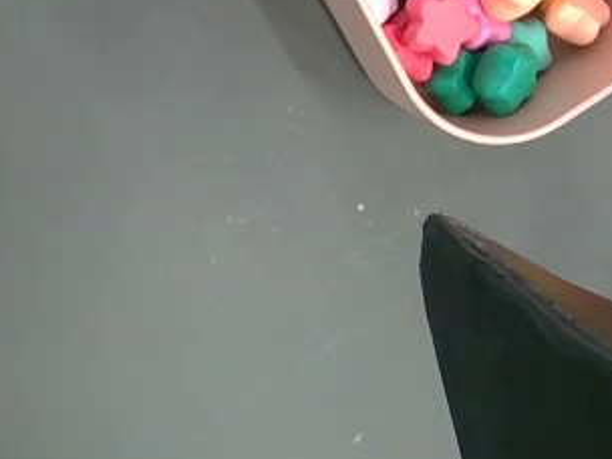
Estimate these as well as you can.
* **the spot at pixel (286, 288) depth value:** 292 millimetres
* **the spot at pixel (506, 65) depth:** 253 millimetres
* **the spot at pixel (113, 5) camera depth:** 243 millimetres
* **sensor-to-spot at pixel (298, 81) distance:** 268 millimetres
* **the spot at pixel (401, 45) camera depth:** 253 millimetres
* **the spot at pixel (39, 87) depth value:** 245 millimetres
